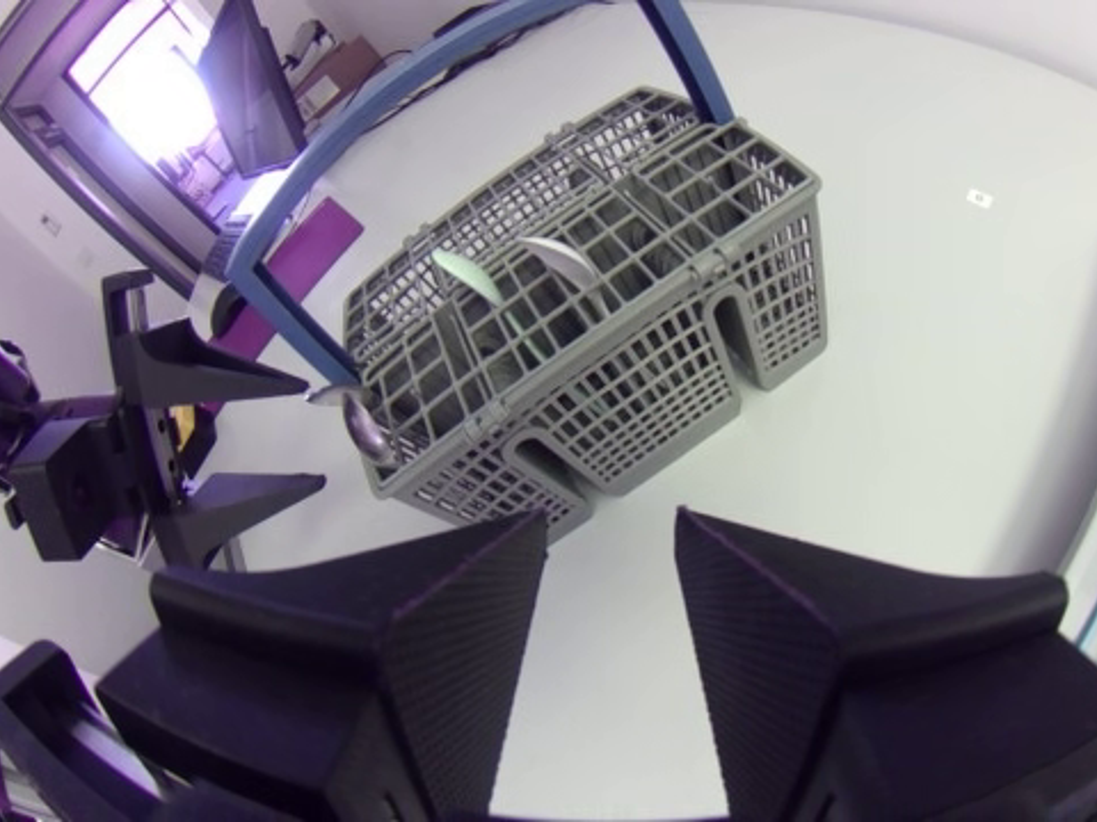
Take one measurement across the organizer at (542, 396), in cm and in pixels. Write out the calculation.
True span ~ 17.8 cm
Opposite edges: (487, 186), (682, 454)
Span in the image = sqrt((682 - 487)**2 + (454 - 186)**2) = 331 px
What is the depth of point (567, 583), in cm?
26.8
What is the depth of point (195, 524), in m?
0.166
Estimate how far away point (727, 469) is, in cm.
26.6
